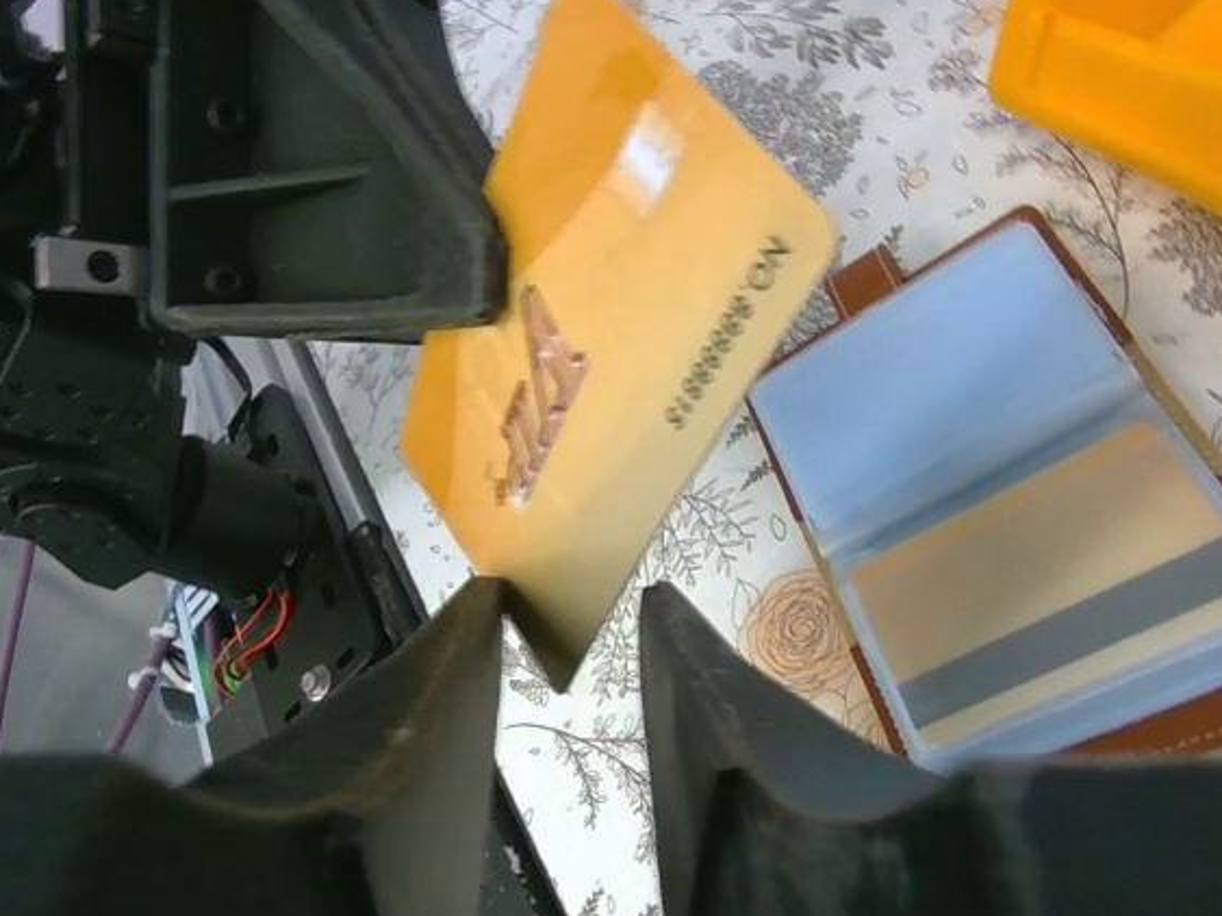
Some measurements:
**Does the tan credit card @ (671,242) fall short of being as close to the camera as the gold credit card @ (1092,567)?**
No.

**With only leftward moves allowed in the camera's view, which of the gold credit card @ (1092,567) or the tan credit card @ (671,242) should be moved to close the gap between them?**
The gold credit card.

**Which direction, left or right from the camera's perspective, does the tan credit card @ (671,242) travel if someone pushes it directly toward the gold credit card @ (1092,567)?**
Right.

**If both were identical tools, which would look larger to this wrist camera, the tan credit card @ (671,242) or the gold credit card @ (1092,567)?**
The tan credit card.

